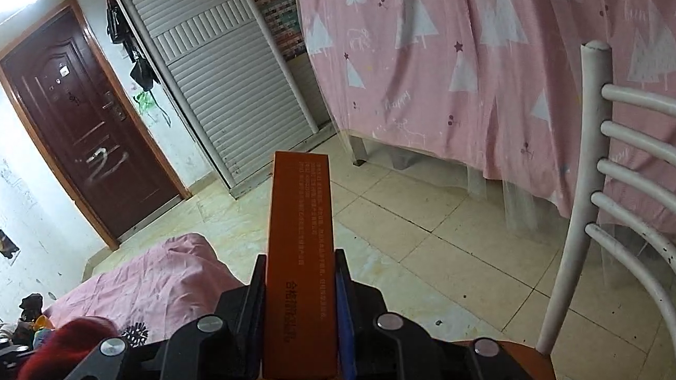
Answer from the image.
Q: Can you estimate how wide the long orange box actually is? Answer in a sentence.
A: The breadth of the long orange box is about 2.3 cm.
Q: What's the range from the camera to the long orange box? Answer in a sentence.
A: Judging by eye, the long orange box is 11.1 cm from the camera.
